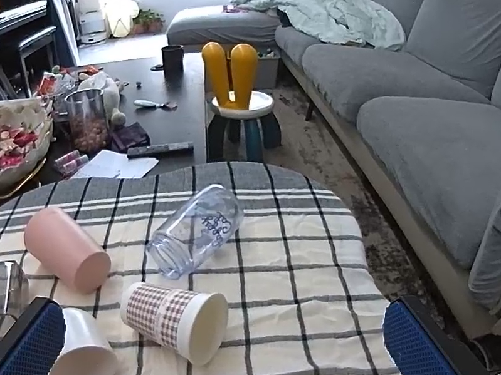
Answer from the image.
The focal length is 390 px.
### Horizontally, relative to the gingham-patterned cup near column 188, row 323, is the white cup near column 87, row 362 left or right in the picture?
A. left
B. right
A.

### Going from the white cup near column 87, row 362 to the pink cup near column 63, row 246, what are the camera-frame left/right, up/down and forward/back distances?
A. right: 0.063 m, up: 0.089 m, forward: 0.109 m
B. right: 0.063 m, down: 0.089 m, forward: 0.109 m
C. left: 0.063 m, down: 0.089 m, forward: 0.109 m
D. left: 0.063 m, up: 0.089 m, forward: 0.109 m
D.

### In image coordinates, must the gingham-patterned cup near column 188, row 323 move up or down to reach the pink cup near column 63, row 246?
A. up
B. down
A.

